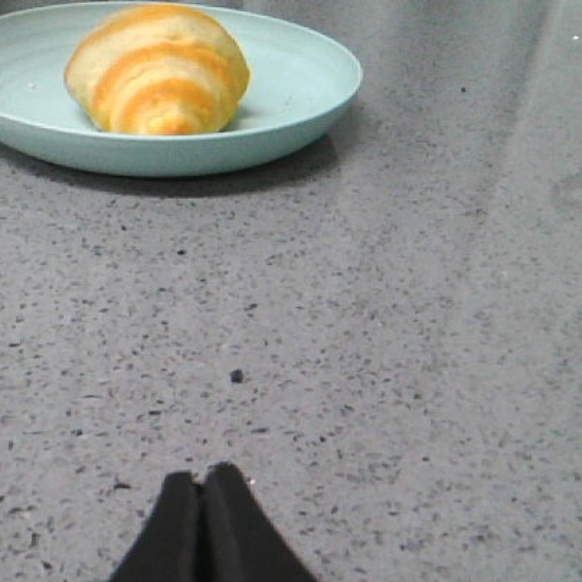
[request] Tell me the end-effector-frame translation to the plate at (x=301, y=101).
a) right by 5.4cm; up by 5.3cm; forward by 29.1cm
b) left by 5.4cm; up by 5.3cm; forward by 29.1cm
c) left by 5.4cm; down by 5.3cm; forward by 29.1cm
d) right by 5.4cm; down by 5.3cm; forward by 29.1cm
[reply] a
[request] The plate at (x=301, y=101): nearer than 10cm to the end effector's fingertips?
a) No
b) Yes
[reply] a
